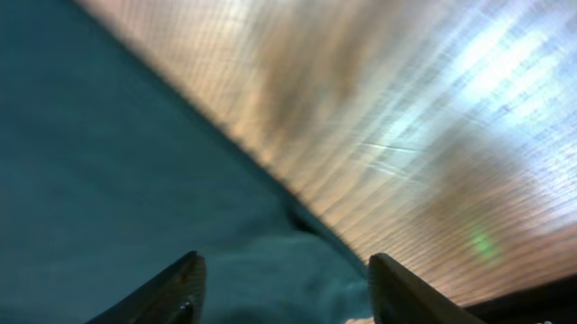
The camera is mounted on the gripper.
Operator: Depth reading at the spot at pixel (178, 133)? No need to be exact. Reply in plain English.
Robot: Somewhere near 5 inches.
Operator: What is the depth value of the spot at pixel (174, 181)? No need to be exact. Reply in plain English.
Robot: Depth: 6 inches.
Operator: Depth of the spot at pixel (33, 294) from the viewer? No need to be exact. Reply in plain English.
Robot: About 14 inches from the camera.
